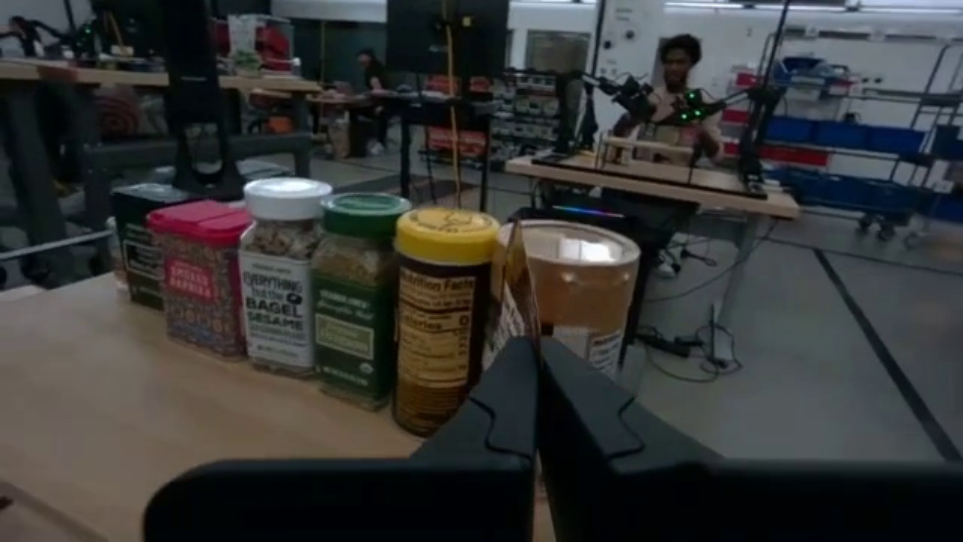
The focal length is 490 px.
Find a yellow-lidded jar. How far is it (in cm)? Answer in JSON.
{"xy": [446, 238], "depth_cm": 20.3}
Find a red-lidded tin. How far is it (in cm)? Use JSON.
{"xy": [199, 228], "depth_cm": 26.6}
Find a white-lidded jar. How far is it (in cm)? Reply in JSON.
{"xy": [282, 200], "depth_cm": 24.1}
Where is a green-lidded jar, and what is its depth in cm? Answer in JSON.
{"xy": [352, 262], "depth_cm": 23.2}
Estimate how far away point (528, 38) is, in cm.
509.4
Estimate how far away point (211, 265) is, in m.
0.268
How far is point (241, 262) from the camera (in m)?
0.256
